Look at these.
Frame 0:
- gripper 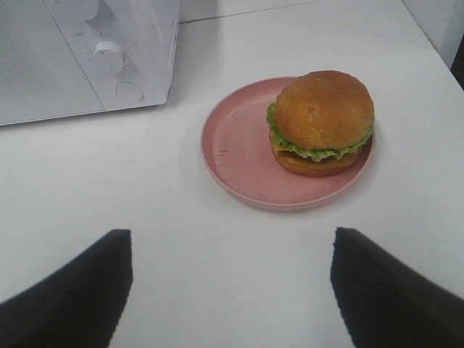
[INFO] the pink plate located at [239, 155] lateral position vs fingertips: Right by 0.6 inches.
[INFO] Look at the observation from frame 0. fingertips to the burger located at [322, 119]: 10.2 inches.
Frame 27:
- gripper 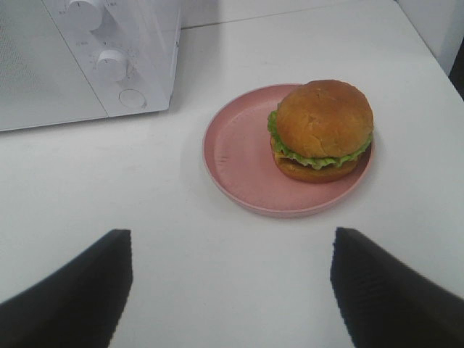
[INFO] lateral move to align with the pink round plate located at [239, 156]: Right by 0.6 inches.
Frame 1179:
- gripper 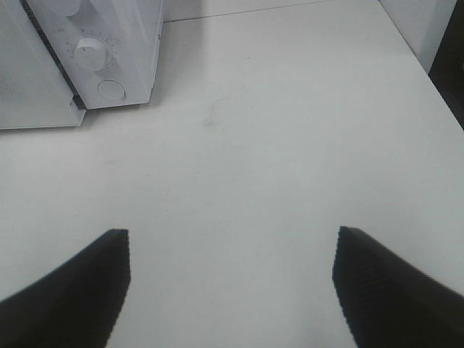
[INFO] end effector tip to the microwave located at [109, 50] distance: 15.6 inches.
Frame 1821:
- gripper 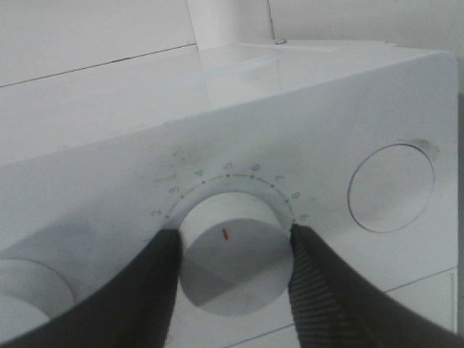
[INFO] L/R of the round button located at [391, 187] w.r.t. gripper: Right.
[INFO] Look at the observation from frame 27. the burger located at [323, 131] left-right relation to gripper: Right.
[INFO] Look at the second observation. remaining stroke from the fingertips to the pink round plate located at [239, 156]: 13.3 inches.
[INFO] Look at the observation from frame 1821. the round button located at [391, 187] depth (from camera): 5.2 inches.
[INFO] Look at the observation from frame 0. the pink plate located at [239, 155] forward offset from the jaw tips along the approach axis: 12.8 inches.
